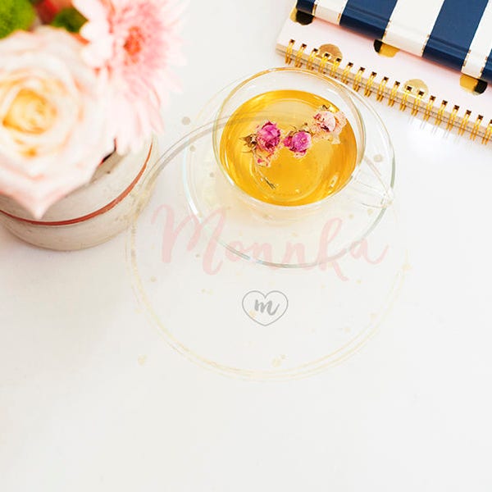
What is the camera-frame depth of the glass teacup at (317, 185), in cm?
63.0
